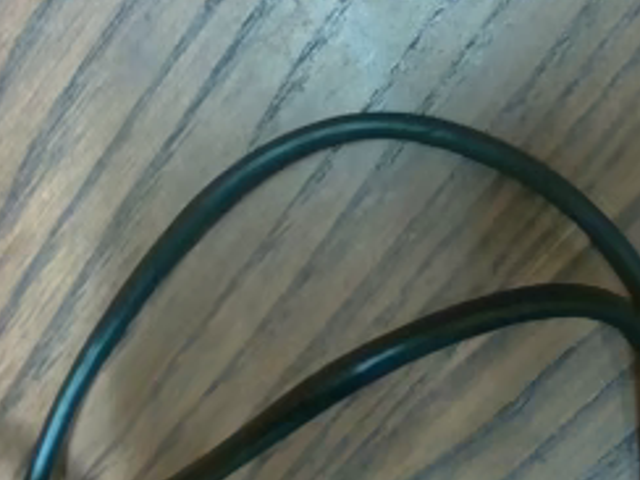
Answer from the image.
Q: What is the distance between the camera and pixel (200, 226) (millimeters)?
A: Somewhere near 146 millimeters.
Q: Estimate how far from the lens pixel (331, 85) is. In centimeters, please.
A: Estimated at 13.8 centimeters.
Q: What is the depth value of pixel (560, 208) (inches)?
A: 5.2 inches or so.
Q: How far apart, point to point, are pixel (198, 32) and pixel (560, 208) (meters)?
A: Close to 0.064 meters.
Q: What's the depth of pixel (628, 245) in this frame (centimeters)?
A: About 13.1 centimeters from the camera.
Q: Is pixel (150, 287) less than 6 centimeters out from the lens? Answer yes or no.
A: no
